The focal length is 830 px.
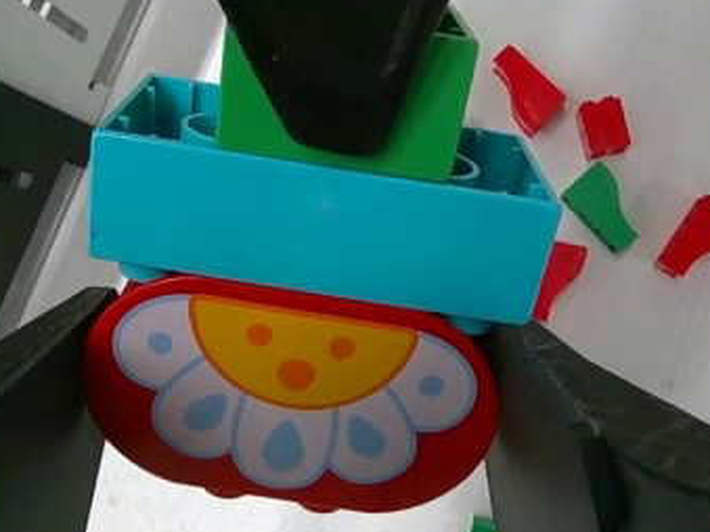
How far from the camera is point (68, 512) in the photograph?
0.12 metres

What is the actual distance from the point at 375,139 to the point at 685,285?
257 mm

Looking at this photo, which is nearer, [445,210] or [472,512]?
[445,210]

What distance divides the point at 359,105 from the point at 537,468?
0.05 metres

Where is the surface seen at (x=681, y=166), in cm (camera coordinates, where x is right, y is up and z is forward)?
(13.0, 4.0, 32.9)

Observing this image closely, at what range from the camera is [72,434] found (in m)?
0.12

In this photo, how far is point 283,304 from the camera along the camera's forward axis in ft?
0.39

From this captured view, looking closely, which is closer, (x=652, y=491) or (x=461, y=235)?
(x=652, y=491)

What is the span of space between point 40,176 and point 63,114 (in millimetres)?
28

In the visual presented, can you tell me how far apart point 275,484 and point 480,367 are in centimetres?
3.7

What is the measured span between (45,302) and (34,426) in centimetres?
28.0

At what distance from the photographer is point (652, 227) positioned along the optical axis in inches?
12.95

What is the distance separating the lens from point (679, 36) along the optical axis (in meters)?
0.33

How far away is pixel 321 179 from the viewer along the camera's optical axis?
109mm

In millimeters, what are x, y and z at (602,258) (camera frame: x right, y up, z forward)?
(98, 3, 331)

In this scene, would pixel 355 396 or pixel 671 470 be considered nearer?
pixel 671 470

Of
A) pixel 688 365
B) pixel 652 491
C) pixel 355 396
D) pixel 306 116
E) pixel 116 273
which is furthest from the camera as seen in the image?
pixel 116 273

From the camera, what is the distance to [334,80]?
0.10 meters

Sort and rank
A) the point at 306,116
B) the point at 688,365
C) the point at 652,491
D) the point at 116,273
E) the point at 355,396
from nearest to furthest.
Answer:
the point at 652,491 < the point at 306,116 < the point at 355,396 < the point at 688,365 < the point at 116,273

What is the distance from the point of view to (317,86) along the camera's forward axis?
9.6cm

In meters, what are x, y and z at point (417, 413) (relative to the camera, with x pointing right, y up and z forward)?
(0.009, -0.022, 0.123)

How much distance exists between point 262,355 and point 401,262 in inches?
0.95

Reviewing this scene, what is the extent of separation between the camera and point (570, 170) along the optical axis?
0.34 m
